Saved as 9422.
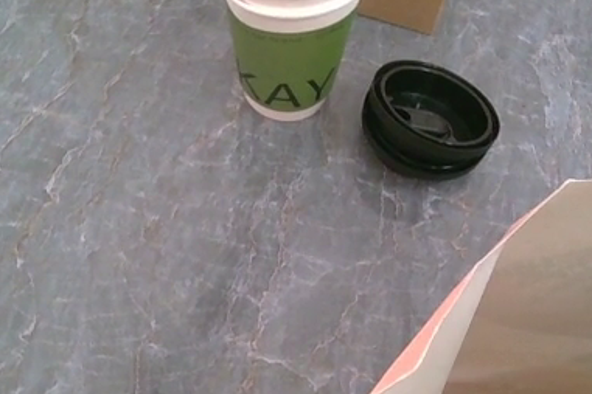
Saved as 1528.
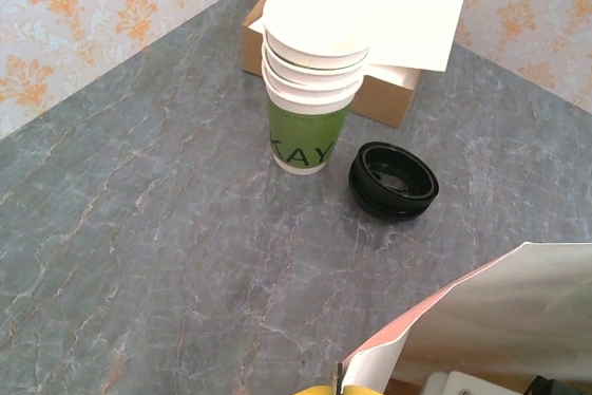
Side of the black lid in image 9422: right.
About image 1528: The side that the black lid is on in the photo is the right.
